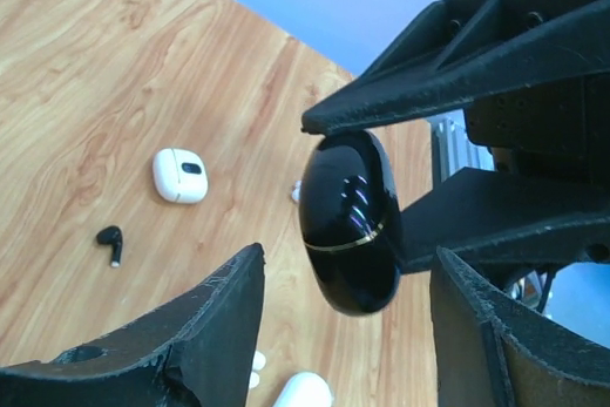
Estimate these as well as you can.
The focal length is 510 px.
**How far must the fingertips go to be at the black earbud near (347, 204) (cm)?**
3.2 cm

